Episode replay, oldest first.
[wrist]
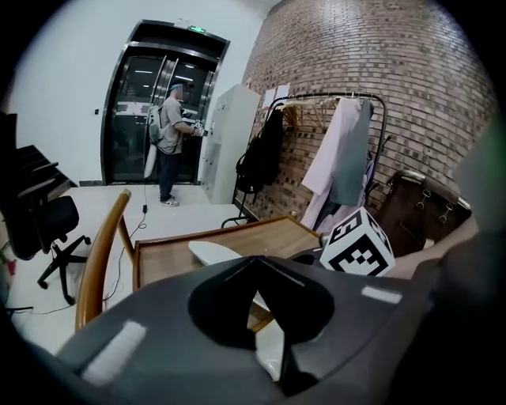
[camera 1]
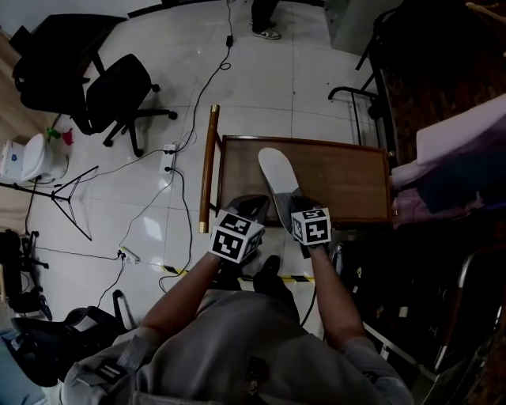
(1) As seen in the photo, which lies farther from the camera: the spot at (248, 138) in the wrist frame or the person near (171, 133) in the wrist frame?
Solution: the spot at (248, 138) in the wrist frame
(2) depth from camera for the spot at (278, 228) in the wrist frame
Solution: around 0.51 m
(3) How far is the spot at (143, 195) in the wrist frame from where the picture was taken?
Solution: around 1.53 m
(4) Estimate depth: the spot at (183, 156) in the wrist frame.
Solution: around 2.09 m
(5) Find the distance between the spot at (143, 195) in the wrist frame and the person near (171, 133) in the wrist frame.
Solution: around 1.18 m
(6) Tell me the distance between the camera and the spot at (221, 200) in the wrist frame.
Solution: around 1.90 m
